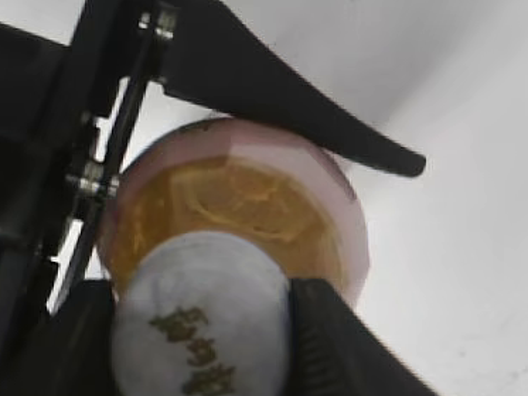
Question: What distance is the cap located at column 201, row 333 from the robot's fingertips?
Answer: 1.6cm

